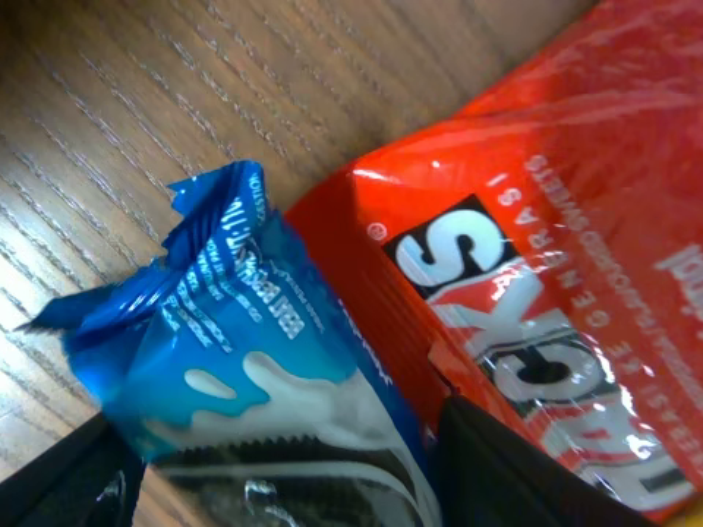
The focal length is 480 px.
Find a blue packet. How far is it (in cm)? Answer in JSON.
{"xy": [223, 359], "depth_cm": 7.1}
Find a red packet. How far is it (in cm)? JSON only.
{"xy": [529, 240], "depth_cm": 8.7}
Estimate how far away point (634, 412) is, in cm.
9.4
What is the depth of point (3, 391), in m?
0.107
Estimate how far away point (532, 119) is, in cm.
8.5
